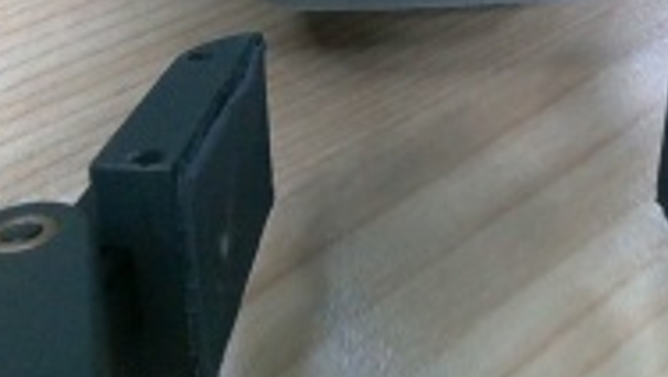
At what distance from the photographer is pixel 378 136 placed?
0.13 meters

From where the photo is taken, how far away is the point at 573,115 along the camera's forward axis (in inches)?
5.03

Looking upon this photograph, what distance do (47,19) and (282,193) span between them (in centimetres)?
5.3

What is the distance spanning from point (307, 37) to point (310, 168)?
0.083ft

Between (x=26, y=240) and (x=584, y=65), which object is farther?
(x=584, y=65)

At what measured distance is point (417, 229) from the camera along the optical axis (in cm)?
12.1

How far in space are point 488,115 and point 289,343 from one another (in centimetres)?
4.9

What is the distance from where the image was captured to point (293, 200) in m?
0.12

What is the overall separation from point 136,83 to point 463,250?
0.06 metres

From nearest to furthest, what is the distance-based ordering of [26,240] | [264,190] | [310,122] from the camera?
1. [26,240]
2. [264,190]
3. [310,122]

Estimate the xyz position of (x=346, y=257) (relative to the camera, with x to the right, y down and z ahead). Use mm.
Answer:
(2, 10, 119)

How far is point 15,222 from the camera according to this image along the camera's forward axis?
0.07m

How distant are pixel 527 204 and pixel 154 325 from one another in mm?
67

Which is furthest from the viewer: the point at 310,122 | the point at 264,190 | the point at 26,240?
the point at 310,122

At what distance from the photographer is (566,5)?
13.7cm

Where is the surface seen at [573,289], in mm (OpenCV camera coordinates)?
(37, 15, 116)

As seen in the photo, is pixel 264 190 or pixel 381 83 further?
pixel 381 83

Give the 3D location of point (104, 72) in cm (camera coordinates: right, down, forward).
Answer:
(-3.8, -2.0, 13.3)

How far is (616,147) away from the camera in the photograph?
125mm

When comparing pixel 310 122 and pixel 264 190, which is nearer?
pixel 264 190

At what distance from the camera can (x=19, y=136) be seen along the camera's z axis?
0.421 feet

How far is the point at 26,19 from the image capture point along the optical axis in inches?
5.41
